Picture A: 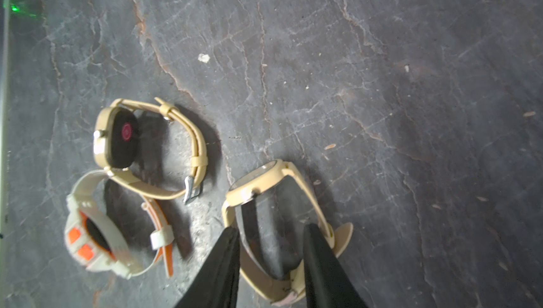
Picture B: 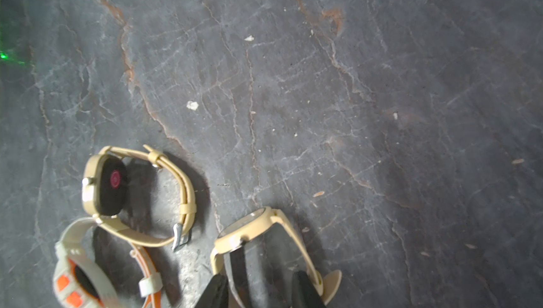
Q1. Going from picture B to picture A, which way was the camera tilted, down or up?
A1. down

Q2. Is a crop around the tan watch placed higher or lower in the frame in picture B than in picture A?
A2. lower

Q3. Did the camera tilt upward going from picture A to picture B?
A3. yes

